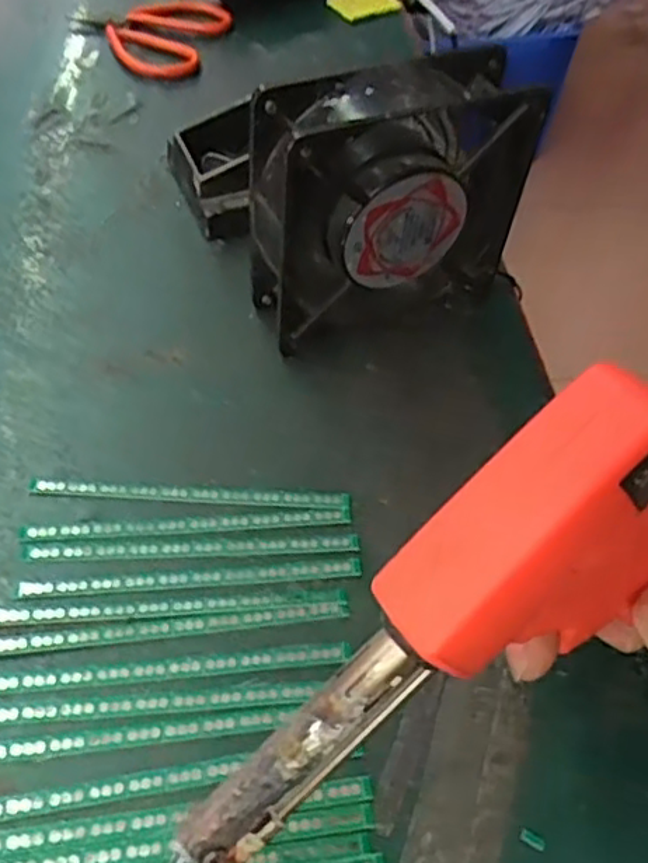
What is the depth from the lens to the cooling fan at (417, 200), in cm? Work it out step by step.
Edges: (497, 47), (285, 354)
True span across the line of sight ≈ 17.3 cm
Apparent span = √((497 - 285)² + (354 - 47)²) = 373 px
Focal length ≈ 780 px
Distance = focal length · true span / apparent span = 780 · 17.3 / 373 = 36.2 cm
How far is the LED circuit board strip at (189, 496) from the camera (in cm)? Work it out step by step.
Edges: (29, 488), (351, 502)
True span across the line of sight ≈ 13.7 cm
Apparent span = √((351 - 29)² + (502 - 488)²) = 322 px
Distance = focal length · true span / apparent span = 780 · 13.7 / 322 = 33.2 cm
